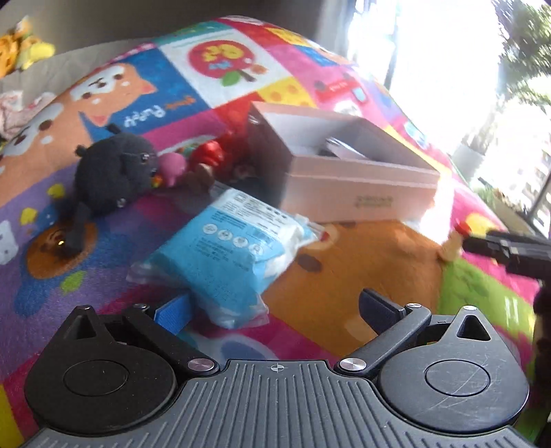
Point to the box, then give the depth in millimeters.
(x=344, y=179), 214 mm
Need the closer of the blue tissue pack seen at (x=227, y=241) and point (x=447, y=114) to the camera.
The blue tissue pack seen at (x=227, y=241) is closer to the camera.
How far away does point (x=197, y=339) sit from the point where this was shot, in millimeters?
144 mm from the camera.
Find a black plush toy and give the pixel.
(x=114, y=172)
